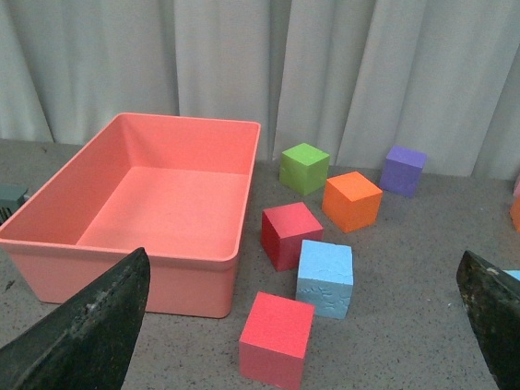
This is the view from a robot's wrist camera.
Input: Ignore everything else; how wide is the bright red foam cube at (x=277, y=332)?
Output: 5.9 cm
